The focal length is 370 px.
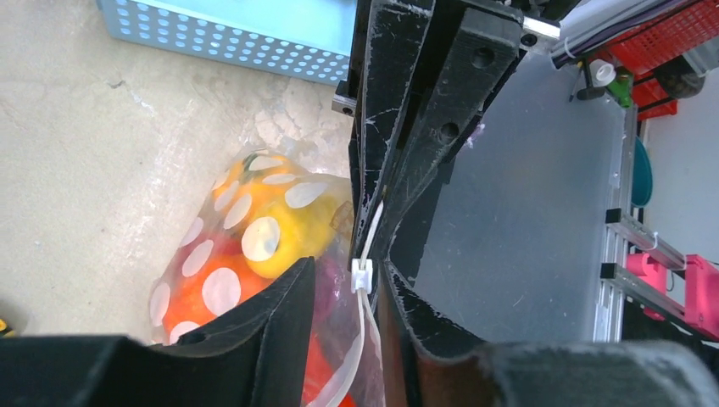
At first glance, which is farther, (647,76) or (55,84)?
(647,76)

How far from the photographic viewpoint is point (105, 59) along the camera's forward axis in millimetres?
337

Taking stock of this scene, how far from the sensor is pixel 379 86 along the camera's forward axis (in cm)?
14.4

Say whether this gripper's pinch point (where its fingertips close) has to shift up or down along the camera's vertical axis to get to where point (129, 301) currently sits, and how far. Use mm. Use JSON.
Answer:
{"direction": "down", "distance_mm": 60}

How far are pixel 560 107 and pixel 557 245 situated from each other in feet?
0.876

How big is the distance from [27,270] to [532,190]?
2.107 feet

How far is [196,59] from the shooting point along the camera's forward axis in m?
0.378

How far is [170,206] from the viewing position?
1.135 ft

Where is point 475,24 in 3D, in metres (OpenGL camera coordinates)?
(0.038, 0.061, -0.123)

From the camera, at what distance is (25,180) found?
29.6 cm

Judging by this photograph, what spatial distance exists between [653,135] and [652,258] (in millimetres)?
2170

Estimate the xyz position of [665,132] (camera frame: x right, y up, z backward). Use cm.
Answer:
(193.1, 46.5, -232.1)

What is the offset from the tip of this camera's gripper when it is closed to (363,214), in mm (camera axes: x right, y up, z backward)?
(7, 20, -15)

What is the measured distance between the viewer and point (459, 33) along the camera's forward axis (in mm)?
124

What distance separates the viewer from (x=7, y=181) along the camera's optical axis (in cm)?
29.0

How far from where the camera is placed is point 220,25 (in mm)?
316

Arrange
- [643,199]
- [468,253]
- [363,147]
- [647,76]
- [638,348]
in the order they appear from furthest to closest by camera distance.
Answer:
[647,76]
[643,199]
[468,253]
[363,147]
[638,348]

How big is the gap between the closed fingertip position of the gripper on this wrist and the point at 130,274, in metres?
0.267

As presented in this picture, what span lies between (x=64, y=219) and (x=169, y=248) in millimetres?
85

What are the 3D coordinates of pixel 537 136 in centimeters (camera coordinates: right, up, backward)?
(30.6, 12.2, -64.1)

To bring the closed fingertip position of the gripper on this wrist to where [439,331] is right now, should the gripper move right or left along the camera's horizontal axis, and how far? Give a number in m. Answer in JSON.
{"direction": "right", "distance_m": 0.023}

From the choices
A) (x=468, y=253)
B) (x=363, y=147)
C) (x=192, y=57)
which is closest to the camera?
(x=363, y=147)

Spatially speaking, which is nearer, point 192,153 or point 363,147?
point 363,147

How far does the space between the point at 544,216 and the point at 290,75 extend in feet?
1.531

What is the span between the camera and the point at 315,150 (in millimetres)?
432

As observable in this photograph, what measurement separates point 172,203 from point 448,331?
336 mm

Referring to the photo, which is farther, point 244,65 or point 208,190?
point 244,65
